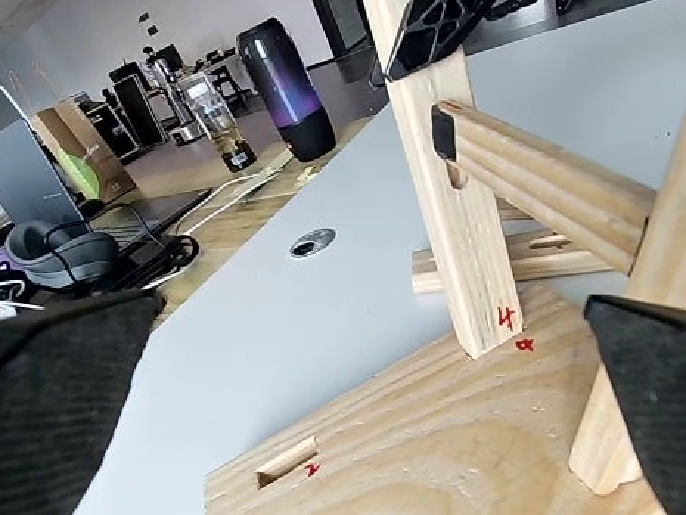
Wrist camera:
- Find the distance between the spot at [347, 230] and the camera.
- Close to 19.8 inches.
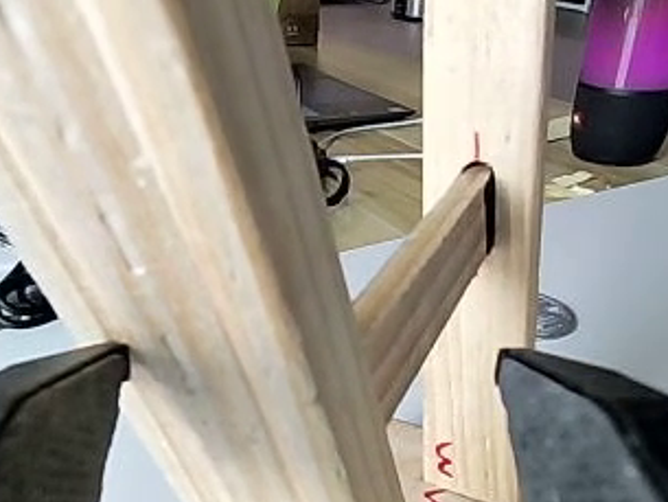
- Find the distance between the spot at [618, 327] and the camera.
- Close to 15.3 inches.
